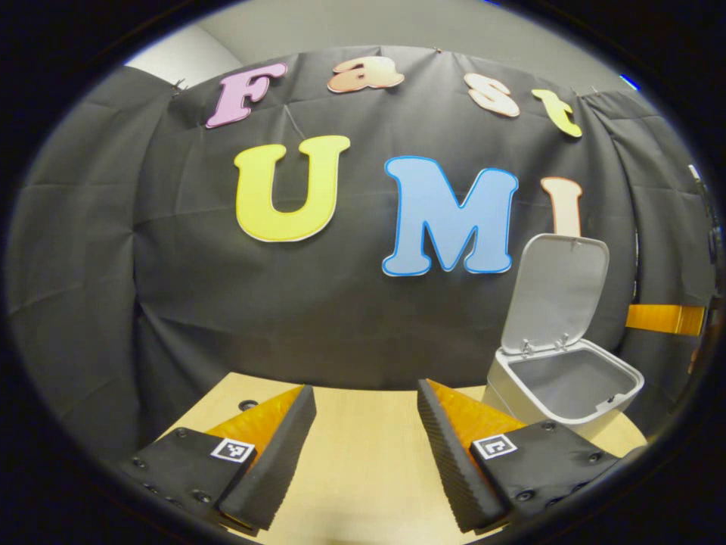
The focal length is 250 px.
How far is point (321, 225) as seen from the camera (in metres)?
0.588

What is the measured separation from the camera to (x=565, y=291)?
0.299m

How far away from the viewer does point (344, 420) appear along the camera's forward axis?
1.630ft

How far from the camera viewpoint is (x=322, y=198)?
0.581 m

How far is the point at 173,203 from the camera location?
0.590 metres

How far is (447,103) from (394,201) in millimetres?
428

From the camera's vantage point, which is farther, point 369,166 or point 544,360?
point 369,166

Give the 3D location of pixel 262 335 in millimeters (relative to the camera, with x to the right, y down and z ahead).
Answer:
(-287, 204, 627)

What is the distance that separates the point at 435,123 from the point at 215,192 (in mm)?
673

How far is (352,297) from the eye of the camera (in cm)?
60.7

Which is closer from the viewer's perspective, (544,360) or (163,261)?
(544,360)

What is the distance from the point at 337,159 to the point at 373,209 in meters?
0.185

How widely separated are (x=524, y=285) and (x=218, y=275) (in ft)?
2.377

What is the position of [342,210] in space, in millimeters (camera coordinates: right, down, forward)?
(-50, -177, 584)

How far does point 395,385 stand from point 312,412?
0.596 meters

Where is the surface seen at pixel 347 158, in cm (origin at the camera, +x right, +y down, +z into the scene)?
(-4.0, -33.9, 57.0)

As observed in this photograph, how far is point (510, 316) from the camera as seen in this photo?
313 millimetres

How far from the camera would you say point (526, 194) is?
55.4 centimetres

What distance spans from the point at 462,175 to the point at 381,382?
2.274 feet

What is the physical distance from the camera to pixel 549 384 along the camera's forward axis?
31.7cm
